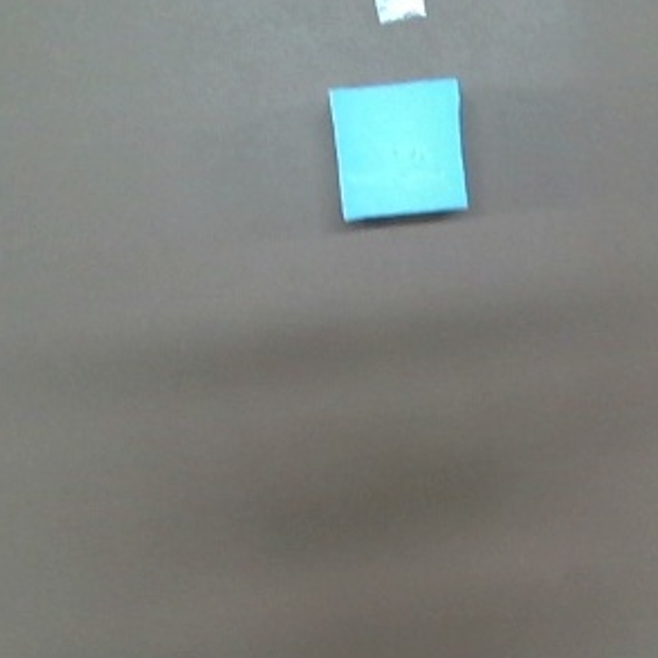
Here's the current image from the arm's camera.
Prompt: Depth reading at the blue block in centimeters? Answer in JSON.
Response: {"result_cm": 45.7}

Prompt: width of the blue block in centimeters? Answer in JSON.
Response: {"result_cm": 6.5}

